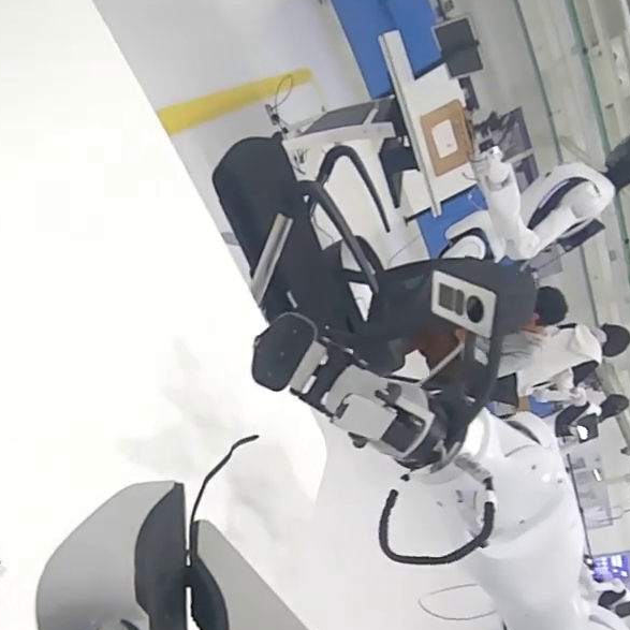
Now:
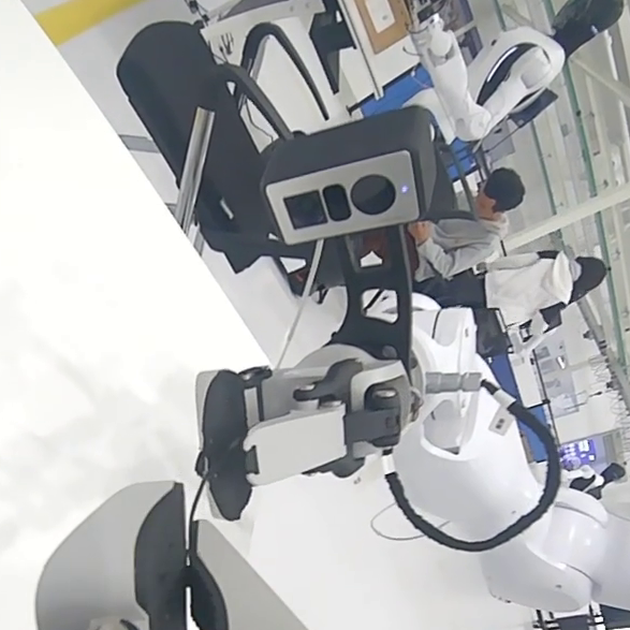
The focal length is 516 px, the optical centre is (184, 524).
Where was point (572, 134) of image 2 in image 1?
[619, 260]
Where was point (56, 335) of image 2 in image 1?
[159, 385]
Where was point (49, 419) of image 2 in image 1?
[147, 450]
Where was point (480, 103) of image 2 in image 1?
[530, 227]
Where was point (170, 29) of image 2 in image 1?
[260, 145]
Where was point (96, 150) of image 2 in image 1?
[201, 244]
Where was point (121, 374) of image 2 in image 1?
[204, 424]
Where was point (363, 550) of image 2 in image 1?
out of view
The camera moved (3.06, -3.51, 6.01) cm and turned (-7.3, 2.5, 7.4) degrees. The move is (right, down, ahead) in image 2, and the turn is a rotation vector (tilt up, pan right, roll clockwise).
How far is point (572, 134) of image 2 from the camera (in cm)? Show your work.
Match in image 1: (619, 260)
Lens distortion: too large to triangulate
Estimated depth: about 409.1 cm
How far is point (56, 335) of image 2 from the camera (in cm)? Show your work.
Match in image 1: (159, 385)
Lens distortion: small
Corrected for the turn = (159, 385) rotated by (7.3, -2.5, -7.4) degrees = (112, 317)
Parallax in x = 112 - 56 = 56 px
Pixels from centre = 112 - 184 = -72 px
Depth = (focal length * move right - pixels from centre * move ahead) / parallax = (516 * 3.06 - (-72) * 6.01) / 56 = (1578.96 - (-432.72)) / 56 = 2011.68 / 56 = 35.9 cm
